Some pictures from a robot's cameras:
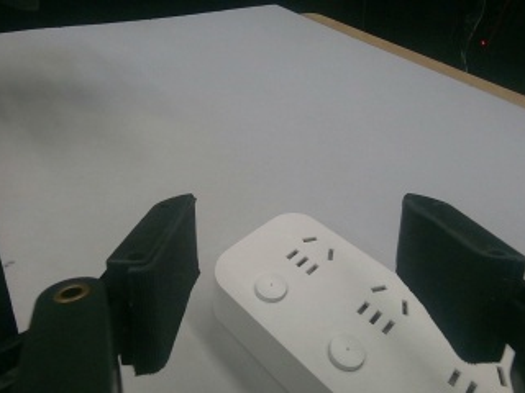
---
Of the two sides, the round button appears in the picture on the right.
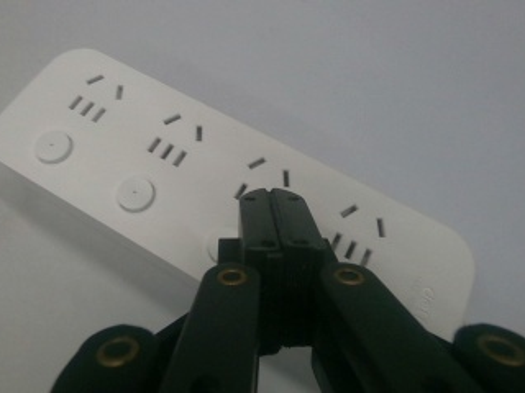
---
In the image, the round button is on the left.
